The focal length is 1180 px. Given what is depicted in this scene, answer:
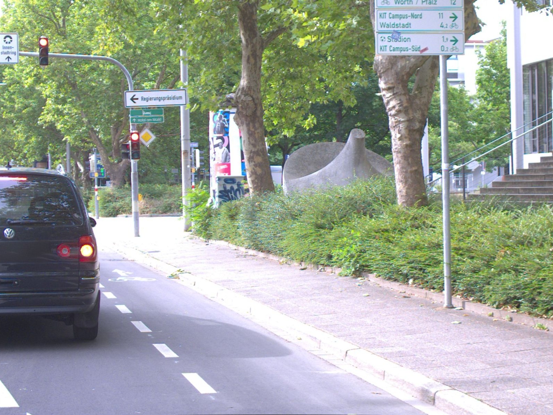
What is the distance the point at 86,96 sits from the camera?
59.8m

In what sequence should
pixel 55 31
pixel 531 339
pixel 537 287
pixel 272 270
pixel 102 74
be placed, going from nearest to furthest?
pixel 531 339 → pixel 537 287 → pixel 272 270 → pixel 55 31 → pixel 102 74

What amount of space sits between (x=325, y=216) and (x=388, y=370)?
9.91 metres

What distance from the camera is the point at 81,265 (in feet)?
35.7

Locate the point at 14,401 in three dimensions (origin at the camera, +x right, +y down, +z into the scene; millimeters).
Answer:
(-1883, 1384, 8500)

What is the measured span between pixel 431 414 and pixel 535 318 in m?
3.57

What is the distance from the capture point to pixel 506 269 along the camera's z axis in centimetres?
1265

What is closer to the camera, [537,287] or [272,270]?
[537,287]

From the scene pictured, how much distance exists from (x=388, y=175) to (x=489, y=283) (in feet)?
29.3

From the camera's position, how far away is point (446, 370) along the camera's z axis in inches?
371

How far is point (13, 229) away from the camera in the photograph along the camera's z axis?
10.8m

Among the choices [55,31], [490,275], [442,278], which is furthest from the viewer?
[55,31]

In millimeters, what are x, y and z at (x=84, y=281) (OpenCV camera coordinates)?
(-1756, 674, 10833)

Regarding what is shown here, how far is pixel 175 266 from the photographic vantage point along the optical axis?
72.2ft

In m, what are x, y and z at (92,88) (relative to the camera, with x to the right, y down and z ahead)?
(-9.11, -5.85, 58.53)

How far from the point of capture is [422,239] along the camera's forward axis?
1532 centimetres

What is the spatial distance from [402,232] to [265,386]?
7.18 meters

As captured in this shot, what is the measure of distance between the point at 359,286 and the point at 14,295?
6346 mm

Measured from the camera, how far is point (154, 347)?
11635mm

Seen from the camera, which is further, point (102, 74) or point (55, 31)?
point (102, 74)

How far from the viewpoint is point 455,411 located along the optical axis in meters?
8.05

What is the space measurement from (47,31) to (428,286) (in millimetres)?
45385
